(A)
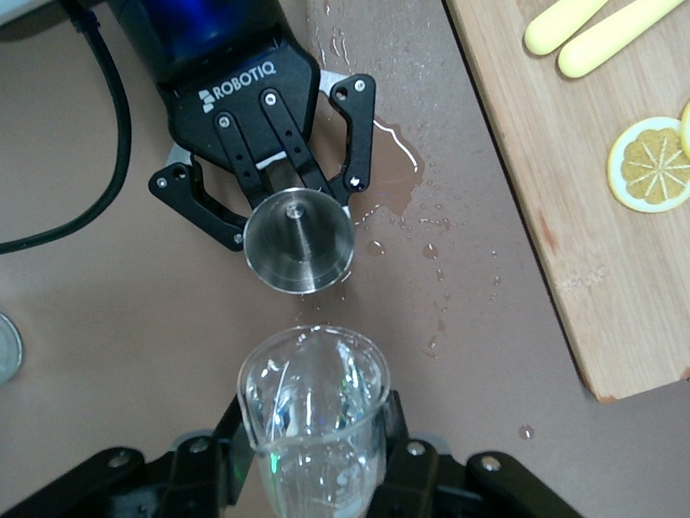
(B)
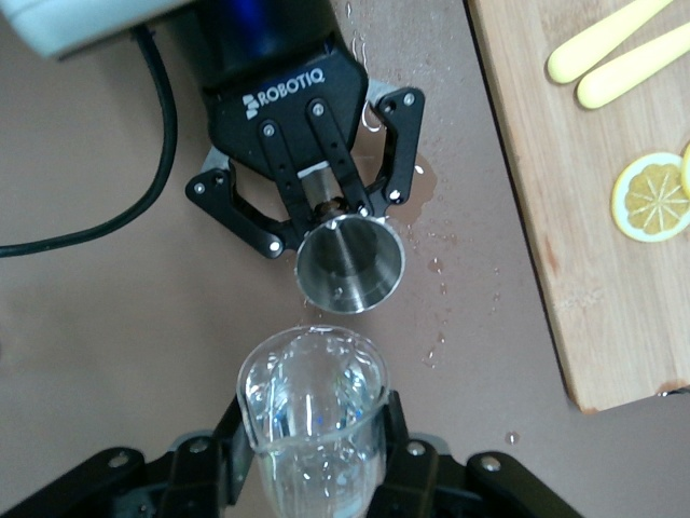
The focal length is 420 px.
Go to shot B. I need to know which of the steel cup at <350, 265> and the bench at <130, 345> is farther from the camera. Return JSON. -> {"estimate": "bench"}
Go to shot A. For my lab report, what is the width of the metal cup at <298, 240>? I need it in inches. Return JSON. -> {"estimate_in": 1.7}
